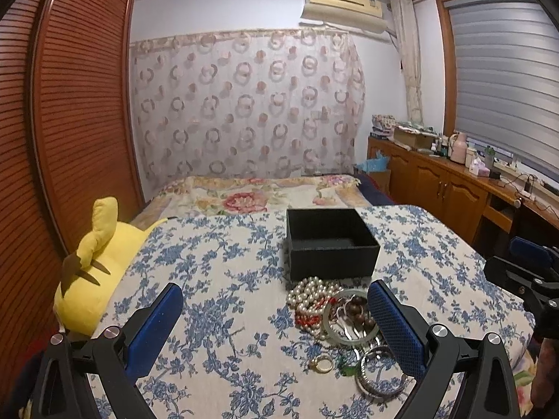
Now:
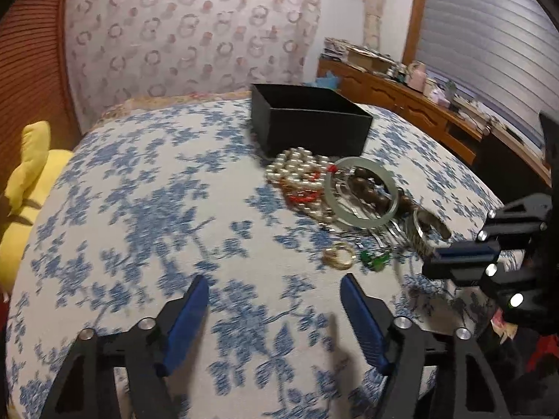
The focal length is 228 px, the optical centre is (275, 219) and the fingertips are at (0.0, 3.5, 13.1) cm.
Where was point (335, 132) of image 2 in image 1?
[346, 261]
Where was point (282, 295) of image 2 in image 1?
[276, 383]
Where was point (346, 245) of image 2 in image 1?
[329, 357]
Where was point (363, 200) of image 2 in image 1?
[355, 322]
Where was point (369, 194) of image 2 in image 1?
[358, 318]
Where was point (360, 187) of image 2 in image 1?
[353, 312]
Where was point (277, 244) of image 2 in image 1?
[282, 352]
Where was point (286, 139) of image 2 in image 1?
[308, 267]
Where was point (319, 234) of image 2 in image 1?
[312, 347]
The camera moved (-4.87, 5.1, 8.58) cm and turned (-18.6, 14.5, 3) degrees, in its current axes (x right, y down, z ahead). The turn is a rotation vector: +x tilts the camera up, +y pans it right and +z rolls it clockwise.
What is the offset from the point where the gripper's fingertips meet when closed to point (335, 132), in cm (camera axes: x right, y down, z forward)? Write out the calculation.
In image 1: (346, 261)
Lens distortion: too large to triangulate
Depth ≈ 23.7 cm
Right of the camera ≈ 6.8 cm
Down from the camera ≈ -9.8 cm
From the fingertips = (right, down, depth) − fingertips = (6.8, -9.8, 23.7) − (0.0, 3.5, 13.1) = (6.8, -13.3, 10.6) cm
Is that point where the fingertips would close? no
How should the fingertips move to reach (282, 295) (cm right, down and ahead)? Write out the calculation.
In image 1: (276, 383)
Lens distortion: significant, but it mostly cancels in the depth
Corrected for the turn = (276, 383) rotated by (18.6, -14.5, -3) degrees = (227, 293)
Parallax in x = 227 − 282 = -55 px
Pixels from centre = 227 − 275 = -48 px
Depth = (focal length × move right − pixels from centre × move ahead) ÷ parallax = (228 × (-4.87) − (-48) × 8.58) ÷ (-55) = (-1110.36 − (-411.84)) ÷ (-55) = -698.52 ÷ (-55) = 12.7 cm
Right of the camera ≈ 0.4 cm
Down from the camera ≈ 4.4 cm
From the fingertips = (right, down, depth) − fingertips = (0.4, 4.4, 12.7) − (0.0, 3.5, 13.1) = (0.4, 0.9, -0.4) cm
Is that point where the fingertips would close? yes
